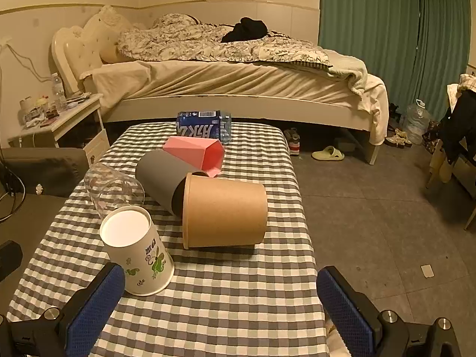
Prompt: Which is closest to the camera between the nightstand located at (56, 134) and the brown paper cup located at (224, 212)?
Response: the brown paper cup

